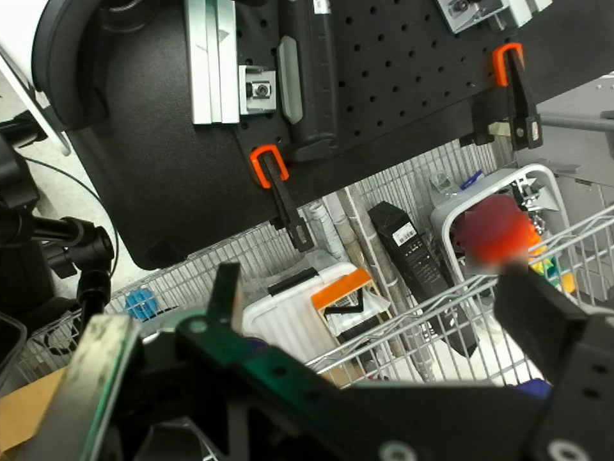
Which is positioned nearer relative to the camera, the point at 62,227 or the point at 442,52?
the point at 62,227

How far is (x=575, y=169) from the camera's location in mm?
1117

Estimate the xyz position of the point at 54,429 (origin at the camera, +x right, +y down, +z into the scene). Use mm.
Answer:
(-43, 34, 79)

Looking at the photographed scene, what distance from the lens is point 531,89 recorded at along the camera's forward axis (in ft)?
1.60

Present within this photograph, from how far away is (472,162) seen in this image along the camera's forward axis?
1290mm

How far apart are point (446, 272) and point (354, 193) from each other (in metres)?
0.32

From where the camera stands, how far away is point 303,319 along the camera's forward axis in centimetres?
105.9

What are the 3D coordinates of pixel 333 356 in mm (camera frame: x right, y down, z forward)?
(36, 173, 648)

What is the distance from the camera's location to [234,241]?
4.052 ft

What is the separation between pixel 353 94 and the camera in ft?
1.52

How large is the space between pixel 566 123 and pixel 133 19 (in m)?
0.97

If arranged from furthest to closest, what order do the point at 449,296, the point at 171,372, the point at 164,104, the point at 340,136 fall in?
the point at 449,296 → the point at 340,136 → the point at 164,104 → the point at 171,372

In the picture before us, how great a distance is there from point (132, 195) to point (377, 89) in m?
0.26

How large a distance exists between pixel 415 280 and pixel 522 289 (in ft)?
3.53

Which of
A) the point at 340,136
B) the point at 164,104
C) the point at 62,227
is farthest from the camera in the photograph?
the point at 340,136

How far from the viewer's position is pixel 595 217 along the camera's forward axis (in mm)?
667

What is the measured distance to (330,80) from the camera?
41.7 cm

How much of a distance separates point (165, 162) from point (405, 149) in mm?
252

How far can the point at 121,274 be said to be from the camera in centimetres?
123.4

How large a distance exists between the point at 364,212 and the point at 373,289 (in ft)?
0.78

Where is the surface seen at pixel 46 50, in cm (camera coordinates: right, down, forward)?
(-17.2, -11.9, 30.3)

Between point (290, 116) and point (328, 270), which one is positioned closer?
point (290, 116)

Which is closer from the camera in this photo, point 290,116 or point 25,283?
point 290,116
